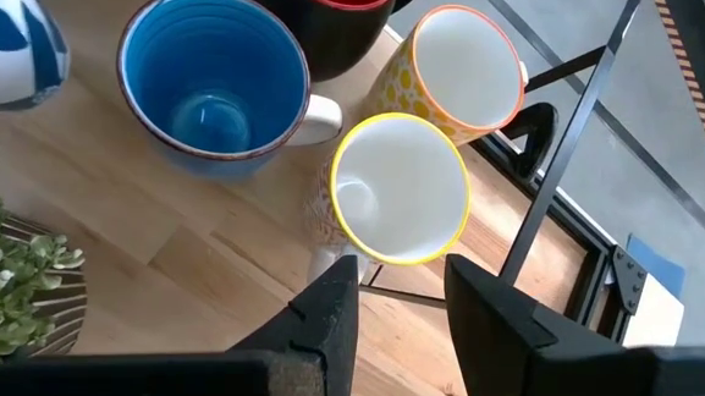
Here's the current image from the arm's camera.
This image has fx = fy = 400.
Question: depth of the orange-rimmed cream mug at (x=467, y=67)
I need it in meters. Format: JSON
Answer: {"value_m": 0.273}

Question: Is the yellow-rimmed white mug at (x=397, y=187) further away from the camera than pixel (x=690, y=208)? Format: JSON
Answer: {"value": false}

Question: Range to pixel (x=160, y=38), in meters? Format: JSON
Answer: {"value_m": 0.203}

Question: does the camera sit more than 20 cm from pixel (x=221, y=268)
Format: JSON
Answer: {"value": true}

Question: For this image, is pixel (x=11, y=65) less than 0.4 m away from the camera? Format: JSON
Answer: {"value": true}

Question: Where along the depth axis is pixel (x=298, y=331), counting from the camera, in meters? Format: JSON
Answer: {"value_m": 0.064}

